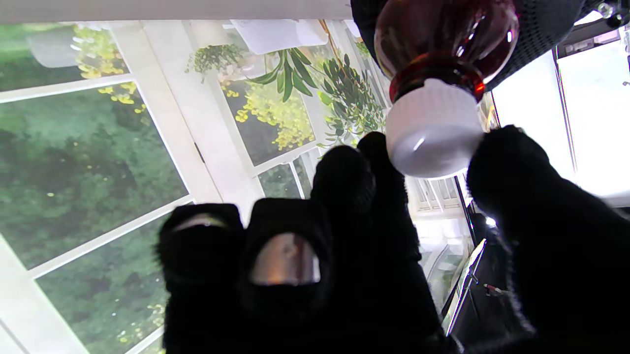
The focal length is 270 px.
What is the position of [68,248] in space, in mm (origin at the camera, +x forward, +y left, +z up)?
(350, 335, -97)

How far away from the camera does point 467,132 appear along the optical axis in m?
0.083

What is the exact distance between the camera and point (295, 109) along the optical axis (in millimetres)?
642

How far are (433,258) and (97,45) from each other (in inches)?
48.92

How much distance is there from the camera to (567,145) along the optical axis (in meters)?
3.058

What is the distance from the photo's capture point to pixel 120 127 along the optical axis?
399 mm

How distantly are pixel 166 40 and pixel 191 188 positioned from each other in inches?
9.97

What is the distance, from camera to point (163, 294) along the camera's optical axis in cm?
42.8

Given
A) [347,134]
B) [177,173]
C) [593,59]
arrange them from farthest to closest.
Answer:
[593,59]
[347,134]
[177,173]

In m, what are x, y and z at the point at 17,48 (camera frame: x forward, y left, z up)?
(0.327, 0.380, 0.157)

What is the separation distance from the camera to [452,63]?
9.4 cm

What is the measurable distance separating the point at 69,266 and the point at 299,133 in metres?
0.464

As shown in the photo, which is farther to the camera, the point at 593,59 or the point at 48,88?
the point at 593,59

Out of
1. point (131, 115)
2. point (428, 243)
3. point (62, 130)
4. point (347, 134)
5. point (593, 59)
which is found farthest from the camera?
point (593, 59)

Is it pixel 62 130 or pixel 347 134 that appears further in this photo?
pixel 347 134

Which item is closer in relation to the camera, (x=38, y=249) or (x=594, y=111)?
(x=38, y=249)

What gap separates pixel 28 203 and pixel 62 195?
1.25 inches

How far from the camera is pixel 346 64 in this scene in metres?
0.847

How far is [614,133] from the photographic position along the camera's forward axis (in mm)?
2807

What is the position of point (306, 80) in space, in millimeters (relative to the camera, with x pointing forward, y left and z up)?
(678, 38, 239)

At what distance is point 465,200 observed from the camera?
137.9 centimetres

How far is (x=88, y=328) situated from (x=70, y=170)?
0.216 m

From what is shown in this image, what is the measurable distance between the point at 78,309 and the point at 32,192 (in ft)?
0.539
